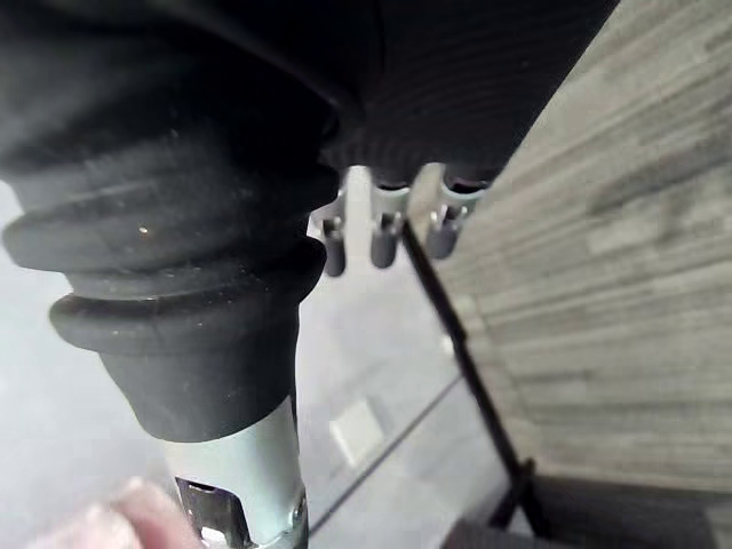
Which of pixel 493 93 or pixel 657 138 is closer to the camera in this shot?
pixel 493 93

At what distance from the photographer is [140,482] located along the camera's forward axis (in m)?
0.396

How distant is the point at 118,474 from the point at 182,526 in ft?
0.312

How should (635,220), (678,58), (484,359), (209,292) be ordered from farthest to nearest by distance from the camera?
(484,359), (635,220), (678,58), (209,292)

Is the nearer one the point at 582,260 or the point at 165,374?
the point at 165,374

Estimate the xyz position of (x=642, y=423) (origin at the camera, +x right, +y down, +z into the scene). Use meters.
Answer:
(0.519, 0.248, 0.627)

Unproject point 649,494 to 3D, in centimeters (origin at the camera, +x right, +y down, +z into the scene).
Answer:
(57.2, 40.6, 66.8)

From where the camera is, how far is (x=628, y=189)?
1.665 feet

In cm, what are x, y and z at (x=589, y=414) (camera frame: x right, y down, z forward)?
(46.5, 25.4, 69.2)

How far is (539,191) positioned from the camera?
23.33 inches

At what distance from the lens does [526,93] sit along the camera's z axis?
0.071 meters

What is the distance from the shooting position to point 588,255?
1.904ft

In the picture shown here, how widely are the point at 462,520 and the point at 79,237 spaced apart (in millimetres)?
781

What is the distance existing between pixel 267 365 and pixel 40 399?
444 mm

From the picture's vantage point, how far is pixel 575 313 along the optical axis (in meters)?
0.633

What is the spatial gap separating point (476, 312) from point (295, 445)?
755 mm

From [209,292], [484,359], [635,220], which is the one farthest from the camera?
[484,359]

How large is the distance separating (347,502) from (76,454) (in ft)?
1.258

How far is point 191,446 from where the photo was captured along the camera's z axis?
0.066 meters

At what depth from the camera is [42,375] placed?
366 millimetres

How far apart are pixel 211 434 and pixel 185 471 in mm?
14

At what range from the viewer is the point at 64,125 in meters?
0.040

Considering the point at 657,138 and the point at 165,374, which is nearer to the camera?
the point at 165,374
